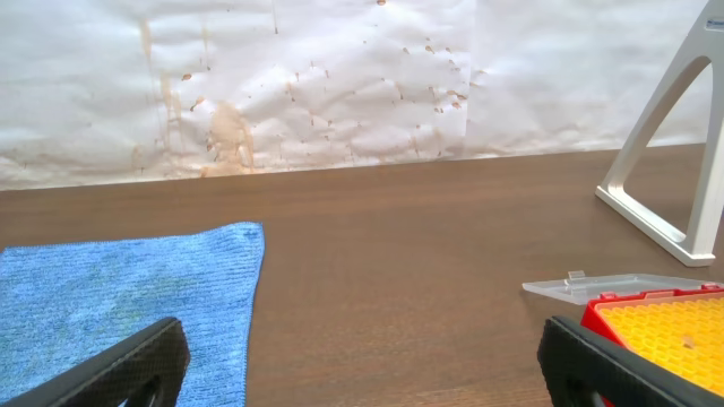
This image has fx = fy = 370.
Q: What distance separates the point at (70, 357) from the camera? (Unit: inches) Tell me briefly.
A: That's 11.6 inches.
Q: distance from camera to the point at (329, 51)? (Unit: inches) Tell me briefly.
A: The depth is 21.5 inches.
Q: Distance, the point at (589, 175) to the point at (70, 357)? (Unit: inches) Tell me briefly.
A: About 26.9 inches.
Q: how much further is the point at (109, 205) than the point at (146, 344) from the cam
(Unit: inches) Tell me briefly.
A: 17.5 inches behind.
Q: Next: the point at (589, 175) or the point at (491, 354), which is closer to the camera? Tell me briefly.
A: Closer: the point at (491, 354)
